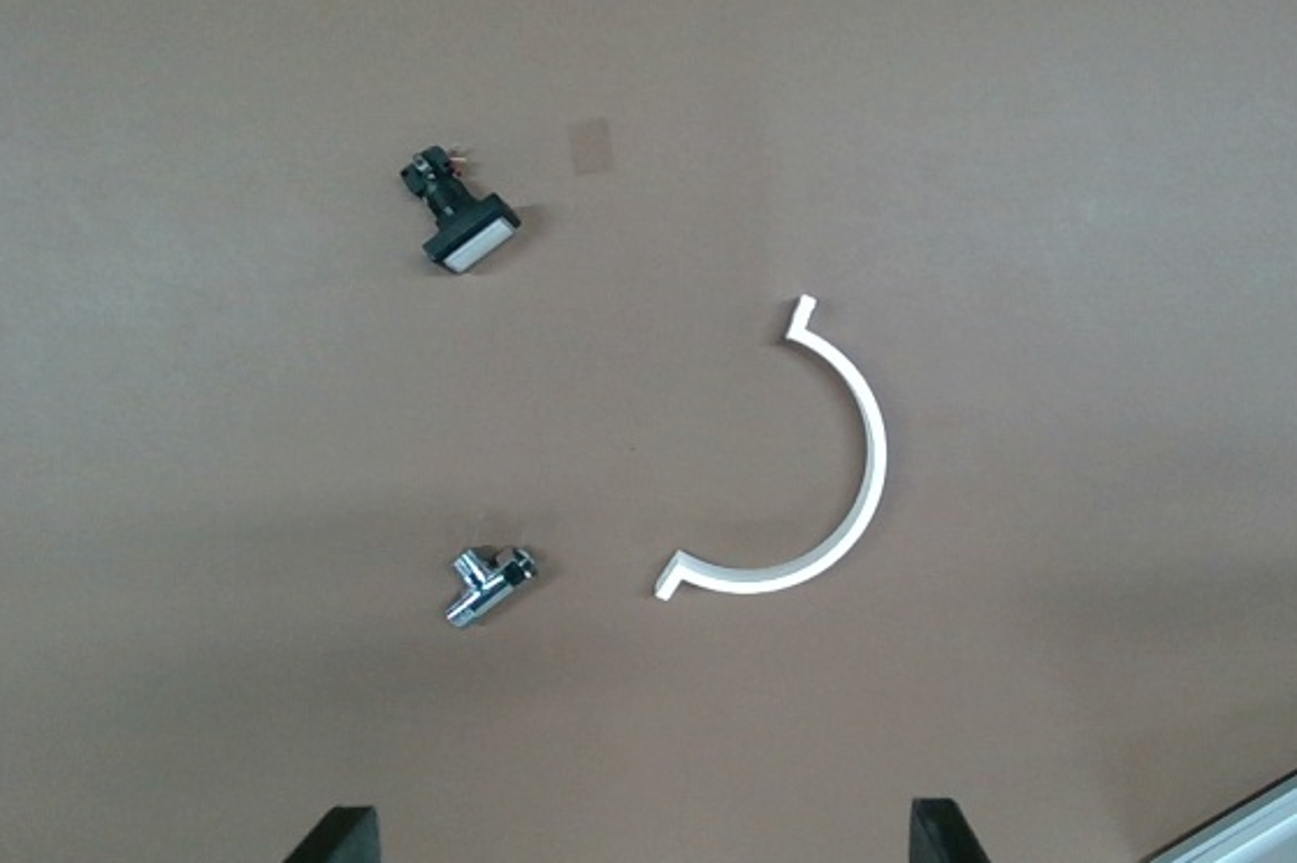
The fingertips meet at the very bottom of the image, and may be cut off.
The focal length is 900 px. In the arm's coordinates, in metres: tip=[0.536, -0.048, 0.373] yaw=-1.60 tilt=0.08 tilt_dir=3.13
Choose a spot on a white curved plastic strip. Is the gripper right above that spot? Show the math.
White curved plastic strip: at (685, 567)
Going straight down, the gripper lands at: (687, 483)
Gap right in the image: about -0.003 m
Gap up in the image: about -0.047 m
Image right, in the arm's axes = (cos(yaw), sin(yaw)) = (cos(-1.60), sin(-1.60)) = (-0.029, -1.000)
Image up, in the arm's axes = (-sin(yaw), cos(yaw)) = (1.000, -0.029)
Move = gap right * image right + gap up * image up = -0.003 * (-0.029, -1.000) + (-0.047) * (1.000, -0.029) = (-0.047, 0.004) m
New position = tip + move = (0.536, -0.048) + (-0.047, 0.004) = (0.489, -0.044) m
Length of the move = sqrt((-0.047)^2 + 0.004^2) = 0.047 m
Lined up (within 0.02 m)? 0.047 >= 0.02, so no
